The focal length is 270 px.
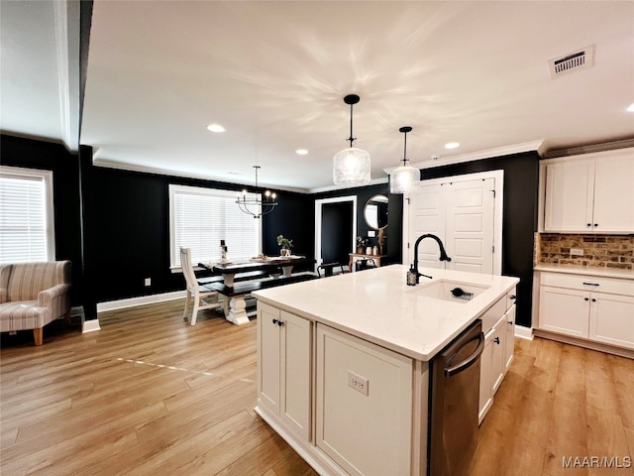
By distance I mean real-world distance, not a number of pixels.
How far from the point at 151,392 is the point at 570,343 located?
4444 millimetres

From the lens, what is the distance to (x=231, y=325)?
3693 mm

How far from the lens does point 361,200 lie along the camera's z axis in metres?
5.88

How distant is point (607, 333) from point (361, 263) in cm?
316

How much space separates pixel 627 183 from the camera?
2.88 meters

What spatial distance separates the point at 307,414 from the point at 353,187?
506 centimetres

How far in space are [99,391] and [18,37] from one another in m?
2.52

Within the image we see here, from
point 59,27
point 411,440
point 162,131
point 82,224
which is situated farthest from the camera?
point 82,224

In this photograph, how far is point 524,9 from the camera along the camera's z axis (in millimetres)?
1221

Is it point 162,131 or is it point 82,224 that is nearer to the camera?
point 162,131

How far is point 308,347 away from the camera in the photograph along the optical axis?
1.49 metres

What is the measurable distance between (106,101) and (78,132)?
113 cm

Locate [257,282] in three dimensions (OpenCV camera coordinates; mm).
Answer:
(-999, 735, 4461)

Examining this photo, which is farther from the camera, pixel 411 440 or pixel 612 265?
pixel 612 265

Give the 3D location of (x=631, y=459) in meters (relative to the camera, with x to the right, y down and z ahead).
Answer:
(1.86, 1.31, 1.58)

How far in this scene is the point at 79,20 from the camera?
54.1 inches

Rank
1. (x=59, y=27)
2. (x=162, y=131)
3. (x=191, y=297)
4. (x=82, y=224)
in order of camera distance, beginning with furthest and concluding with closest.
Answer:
1. (x=191, y=297)
2. (x=82, y=224)
3. (x=162, y=131)
4. (x=59, y=27)

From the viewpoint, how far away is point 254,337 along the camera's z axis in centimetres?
327

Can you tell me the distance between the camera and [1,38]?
156 centimetres

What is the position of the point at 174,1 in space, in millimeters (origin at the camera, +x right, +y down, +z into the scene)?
(-624, -1037, 1175)

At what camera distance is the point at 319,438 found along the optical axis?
1481mm

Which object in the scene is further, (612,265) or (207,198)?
(207,198)

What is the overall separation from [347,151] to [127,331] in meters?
3.52
